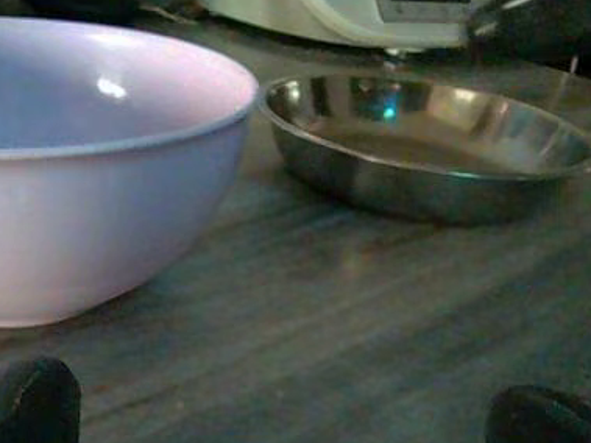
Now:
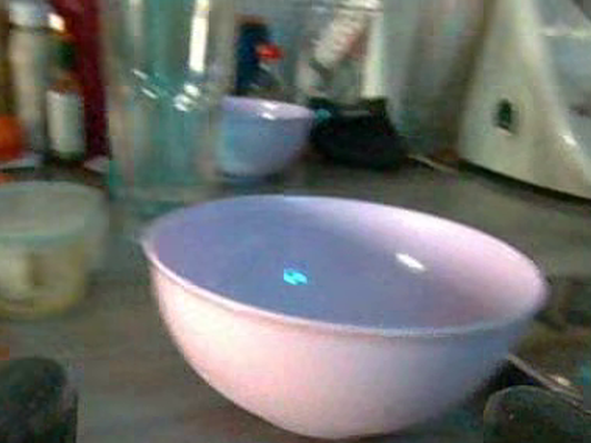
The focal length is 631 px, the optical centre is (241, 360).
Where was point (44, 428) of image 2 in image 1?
on the gripper
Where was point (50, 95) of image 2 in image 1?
out of view
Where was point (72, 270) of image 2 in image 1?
out of view
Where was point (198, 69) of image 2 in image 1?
out of view
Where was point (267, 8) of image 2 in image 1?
out of view
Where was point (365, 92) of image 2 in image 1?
out of view
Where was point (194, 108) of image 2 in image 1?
out of view
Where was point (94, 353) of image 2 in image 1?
out of view
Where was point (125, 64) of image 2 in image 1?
out of view
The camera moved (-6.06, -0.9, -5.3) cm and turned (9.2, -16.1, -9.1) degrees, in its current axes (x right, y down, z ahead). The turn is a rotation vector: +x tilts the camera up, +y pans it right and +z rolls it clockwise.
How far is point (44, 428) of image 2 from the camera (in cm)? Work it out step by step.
In image 1: it moves with the camera, so can't triangulate
Depth ≈ 8.5 cm
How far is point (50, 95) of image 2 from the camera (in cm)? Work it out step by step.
In image 1: out of view, so can't triangulate
Depth ≈ 55.8 cm
